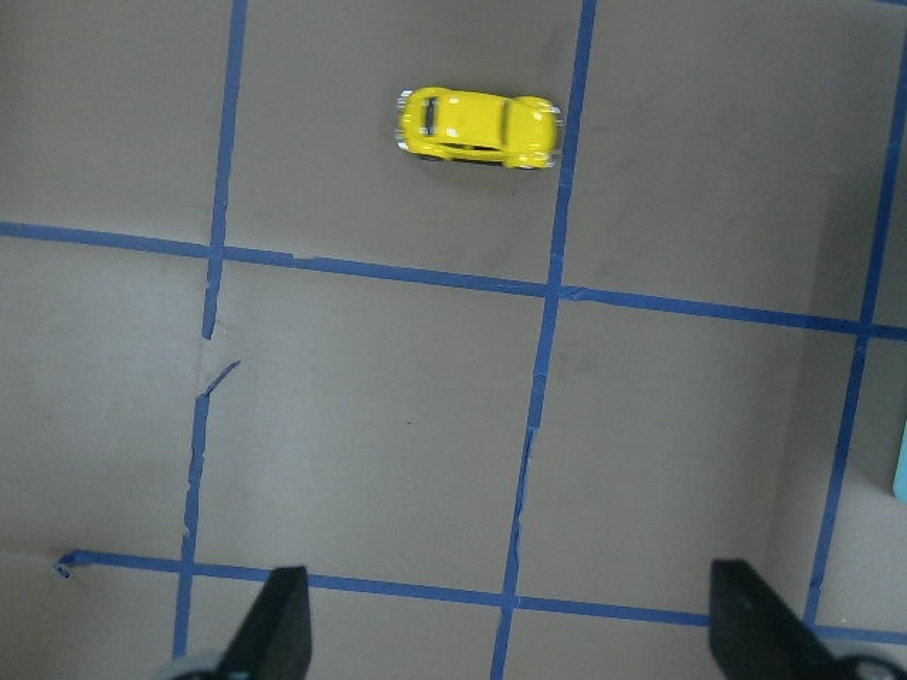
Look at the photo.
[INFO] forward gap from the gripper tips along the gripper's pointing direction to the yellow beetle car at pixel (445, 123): 30.1 cm
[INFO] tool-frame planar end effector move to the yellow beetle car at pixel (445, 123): Left: 2.0 cm; up: 17.8 cm
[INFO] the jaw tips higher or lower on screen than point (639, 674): Higher
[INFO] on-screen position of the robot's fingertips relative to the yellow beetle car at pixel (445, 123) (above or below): Below
